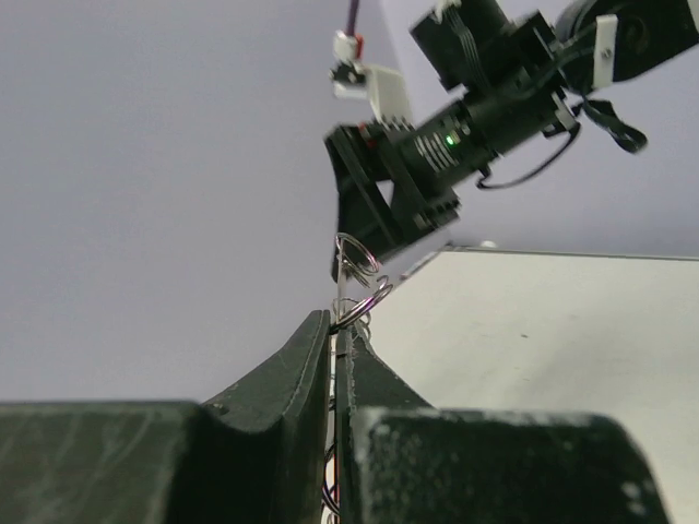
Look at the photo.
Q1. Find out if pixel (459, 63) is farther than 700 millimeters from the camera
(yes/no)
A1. no

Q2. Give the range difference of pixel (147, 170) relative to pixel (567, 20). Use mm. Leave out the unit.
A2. 385

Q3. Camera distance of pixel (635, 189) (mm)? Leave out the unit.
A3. 788

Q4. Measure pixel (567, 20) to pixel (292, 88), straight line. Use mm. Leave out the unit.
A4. 603

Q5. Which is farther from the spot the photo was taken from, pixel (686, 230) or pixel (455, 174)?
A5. pixel (686, 230)

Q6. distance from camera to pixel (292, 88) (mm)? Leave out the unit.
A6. 843

